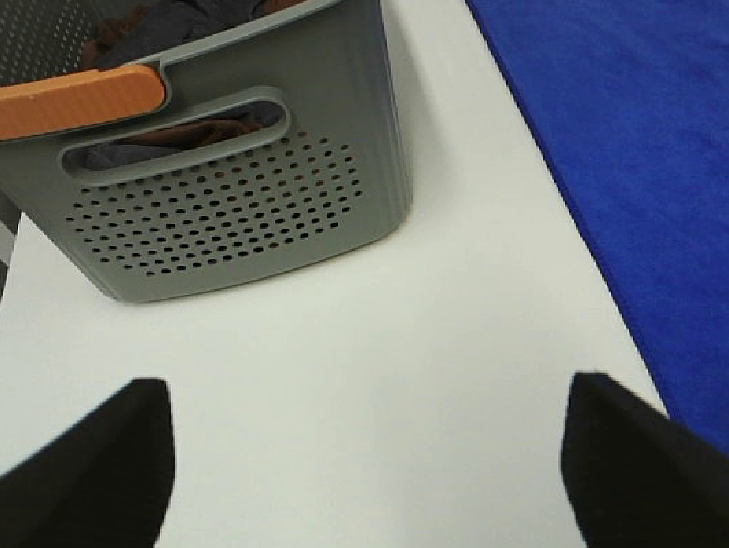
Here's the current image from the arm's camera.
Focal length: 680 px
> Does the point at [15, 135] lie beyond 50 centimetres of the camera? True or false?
False
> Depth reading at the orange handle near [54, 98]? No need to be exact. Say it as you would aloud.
Thirty-one centimetres
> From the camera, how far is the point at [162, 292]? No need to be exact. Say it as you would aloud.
Forty-six centimetres
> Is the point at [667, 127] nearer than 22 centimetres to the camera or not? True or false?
False
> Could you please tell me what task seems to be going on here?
Possibly handling or folding laundry
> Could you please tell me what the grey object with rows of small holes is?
It is a plastic basket, which looks like a laundry basket.
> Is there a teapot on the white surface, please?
No, there is no teapot on the white surface.
